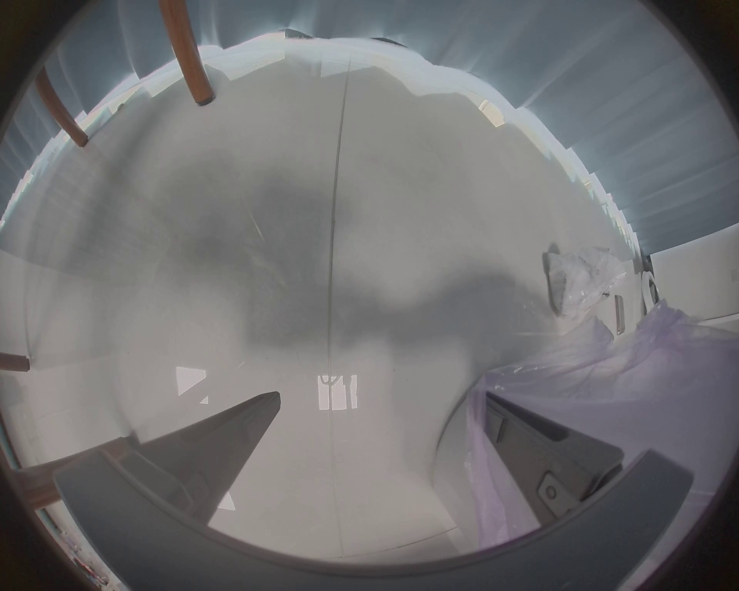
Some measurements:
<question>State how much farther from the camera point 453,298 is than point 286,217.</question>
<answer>~2.9 centimetres</answer>
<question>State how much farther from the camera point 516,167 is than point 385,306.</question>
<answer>~9.4 centimetres</answer>
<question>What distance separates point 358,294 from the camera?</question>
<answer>~16.9 centimetres</answer>
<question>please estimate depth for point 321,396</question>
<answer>~15.0 centimetres</answer>
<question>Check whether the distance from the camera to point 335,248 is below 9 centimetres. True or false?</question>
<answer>false</answer>
